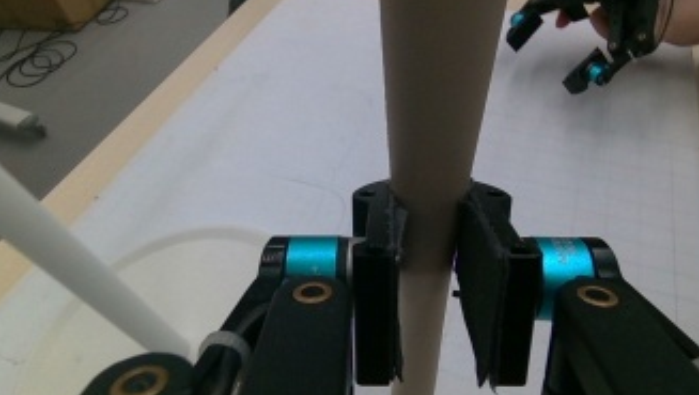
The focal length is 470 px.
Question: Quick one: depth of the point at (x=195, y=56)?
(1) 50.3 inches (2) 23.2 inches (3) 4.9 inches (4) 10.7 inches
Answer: (2) 23.2 inches

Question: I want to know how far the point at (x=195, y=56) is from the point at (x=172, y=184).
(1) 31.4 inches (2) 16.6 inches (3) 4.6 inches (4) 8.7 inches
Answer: (4) 8.7 inches

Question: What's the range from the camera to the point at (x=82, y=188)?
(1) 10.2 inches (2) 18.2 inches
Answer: (2) 18.2 inches

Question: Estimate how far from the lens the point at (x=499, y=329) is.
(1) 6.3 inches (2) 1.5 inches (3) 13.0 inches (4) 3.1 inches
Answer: (4) 3.1 inches

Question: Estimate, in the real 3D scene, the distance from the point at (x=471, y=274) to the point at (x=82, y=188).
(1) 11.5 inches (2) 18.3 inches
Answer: (2) 18.3 inches

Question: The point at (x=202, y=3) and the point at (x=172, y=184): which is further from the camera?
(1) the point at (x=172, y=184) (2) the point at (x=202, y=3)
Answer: (2) the point at (x=202, y=3)

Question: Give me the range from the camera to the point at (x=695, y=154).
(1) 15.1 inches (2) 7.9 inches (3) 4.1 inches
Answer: (1) 15.1 inches

